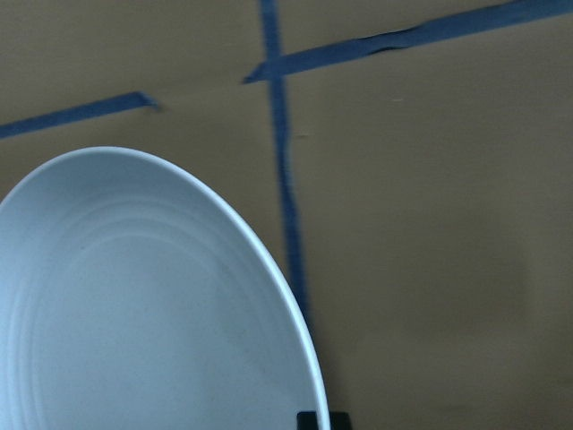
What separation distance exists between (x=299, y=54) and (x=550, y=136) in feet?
0.397

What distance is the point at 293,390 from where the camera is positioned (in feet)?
0.576

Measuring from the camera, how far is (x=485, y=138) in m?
0.181

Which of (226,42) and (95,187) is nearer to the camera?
(95,187)

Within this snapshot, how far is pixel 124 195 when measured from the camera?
0.676 ft

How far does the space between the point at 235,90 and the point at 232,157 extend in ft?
0.118

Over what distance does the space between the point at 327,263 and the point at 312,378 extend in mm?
58

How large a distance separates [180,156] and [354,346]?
143 mm

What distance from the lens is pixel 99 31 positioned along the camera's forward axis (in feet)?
0.857

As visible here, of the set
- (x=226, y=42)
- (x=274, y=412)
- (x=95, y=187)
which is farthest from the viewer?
(x=226, y=42)

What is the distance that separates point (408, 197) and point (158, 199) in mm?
120

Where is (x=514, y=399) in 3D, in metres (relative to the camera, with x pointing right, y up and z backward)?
(0.096, -0.079, -0.175)

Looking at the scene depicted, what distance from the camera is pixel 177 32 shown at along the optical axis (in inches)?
9.40

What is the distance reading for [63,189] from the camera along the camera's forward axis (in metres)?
0.209

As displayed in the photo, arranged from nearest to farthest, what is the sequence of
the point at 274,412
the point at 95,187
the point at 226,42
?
the point at 274,412
the point at 95,187
the point at 226,42

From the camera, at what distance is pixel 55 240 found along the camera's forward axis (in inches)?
8.78

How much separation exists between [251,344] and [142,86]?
166 millimetres

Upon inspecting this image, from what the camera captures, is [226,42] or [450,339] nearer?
[450,339]

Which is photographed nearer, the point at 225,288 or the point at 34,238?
the point at 225,288

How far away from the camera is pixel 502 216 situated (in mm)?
179

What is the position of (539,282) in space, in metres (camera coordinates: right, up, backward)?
(0.105, -0.029, -0.172)

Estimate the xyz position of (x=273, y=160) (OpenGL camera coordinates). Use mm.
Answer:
(-7, 28, -219)

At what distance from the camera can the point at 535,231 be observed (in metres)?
0.174
